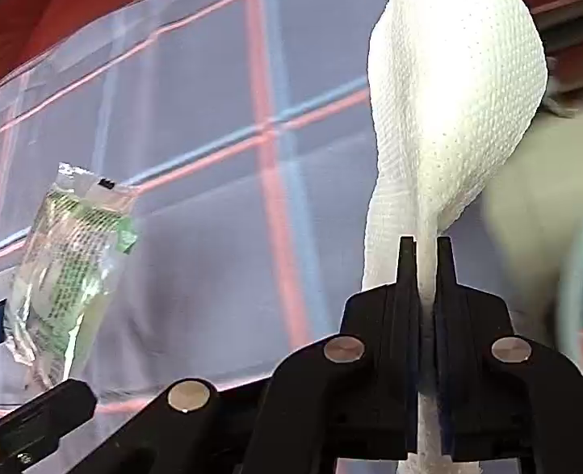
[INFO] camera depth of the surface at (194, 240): 31.0 centimetres
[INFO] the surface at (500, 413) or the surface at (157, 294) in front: the surface at (500, 413)
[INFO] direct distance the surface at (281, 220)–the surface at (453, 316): 19.8 centimetres
